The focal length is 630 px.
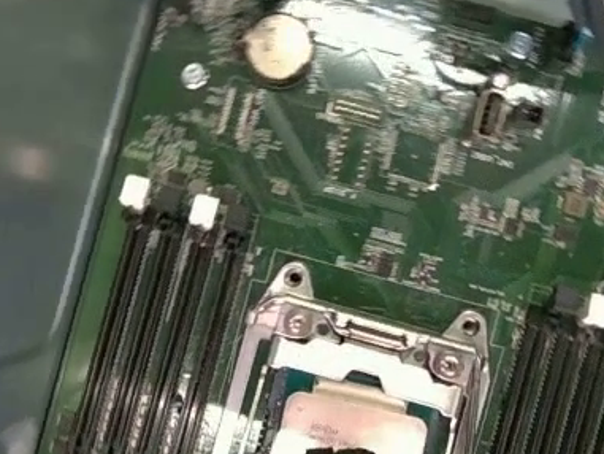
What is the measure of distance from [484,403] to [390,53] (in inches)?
4.38

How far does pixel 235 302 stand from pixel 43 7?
98 mm

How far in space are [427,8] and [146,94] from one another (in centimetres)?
9.1

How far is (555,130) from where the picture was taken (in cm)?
19.4

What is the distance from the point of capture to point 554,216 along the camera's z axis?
193 millimetres

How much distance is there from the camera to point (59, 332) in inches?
7.45

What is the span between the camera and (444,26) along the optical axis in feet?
0.643

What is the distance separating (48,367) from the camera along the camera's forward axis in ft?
0.620

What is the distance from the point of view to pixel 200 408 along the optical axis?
19.1 centimetres

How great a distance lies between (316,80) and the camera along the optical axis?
196mm

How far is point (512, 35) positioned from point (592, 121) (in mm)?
36

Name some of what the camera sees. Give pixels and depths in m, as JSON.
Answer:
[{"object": "cpu", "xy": [343, 408], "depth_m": 0.184}, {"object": "cover", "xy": [366, 334], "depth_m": 0.188}]

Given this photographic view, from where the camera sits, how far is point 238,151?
196 mm

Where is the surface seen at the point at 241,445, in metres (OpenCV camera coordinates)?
(-0.018, 0.066, 0.190)

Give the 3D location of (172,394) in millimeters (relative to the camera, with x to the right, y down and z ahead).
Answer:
(-40, 51, 192)
